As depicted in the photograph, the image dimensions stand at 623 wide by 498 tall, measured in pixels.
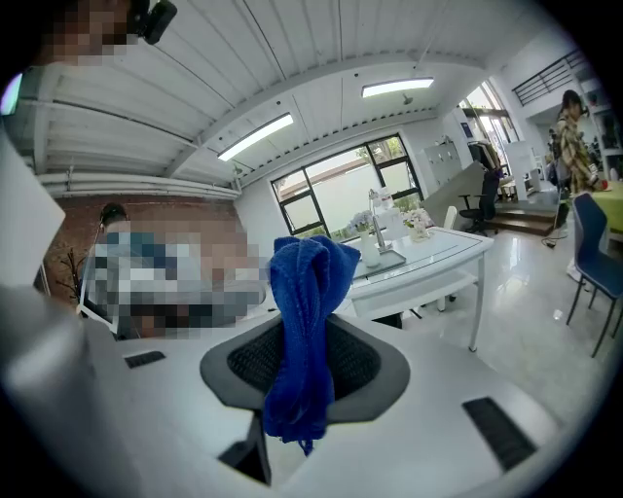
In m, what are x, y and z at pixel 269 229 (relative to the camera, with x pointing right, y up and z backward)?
(-1.043, 0.425, -3.793)

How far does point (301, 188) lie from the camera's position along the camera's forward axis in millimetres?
3704

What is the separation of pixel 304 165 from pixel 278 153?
0.746 m

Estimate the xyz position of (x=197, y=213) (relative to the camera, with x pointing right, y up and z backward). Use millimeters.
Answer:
(-2251, 640, -2527)

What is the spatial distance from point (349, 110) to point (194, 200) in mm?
3570

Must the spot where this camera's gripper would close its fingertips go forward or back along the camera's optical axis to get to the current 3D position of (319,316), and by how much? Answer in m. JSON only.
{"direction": "back", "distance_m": 0.019}

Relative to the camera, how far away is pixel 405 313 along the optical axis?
4.200 feet

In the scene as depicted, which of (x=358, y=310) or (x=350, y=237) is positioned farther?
(x=350, y=237)

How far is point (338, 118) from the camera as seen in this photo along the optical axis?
235.7 centimetres

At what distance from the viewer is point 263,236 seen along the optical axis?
12.688ft

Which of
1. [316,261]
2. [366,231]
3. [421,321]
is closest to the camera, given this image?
[316,261]

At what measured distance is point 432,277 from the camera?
543 mm

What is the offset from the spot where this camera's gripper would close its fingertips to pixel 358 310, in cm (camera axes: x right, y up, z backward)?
(24.7, -26.3, -54.7)

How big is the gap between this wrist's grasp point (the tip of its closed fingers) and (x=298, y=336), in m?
0.026

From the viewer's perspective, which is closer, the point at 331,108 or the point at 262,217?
the point at 331,108

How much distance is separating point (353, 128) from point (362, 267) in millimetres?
3492

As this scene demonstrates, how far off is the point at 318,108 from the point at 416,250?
8.764 feet

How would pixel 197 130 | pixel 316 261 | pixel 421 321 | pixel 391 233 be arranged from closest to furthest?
pixel 316 261 → pixel 421 321 → pixel 197 130 → pixel 391 233

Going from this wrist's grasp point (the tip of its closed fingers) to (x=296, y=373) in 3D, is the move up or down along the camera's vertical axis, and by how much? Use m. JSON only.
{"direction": "down", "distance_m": 0.032}

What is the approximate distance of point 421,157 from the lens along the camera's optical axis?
2.524 metres

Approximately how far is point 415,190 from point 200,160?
4.765 m

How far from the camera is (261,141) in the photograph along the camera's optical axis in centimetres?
242.3

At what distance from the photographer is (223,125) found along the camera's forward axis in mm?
1439

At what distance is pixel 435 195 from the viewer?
227.0 centimetres

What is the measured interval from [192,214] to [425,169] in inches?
197.05

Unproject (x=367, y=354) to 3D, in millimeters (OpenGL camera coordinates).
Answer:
(31, -57, -64)

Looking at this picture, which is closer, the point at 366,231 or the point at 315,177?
the point at 366,231
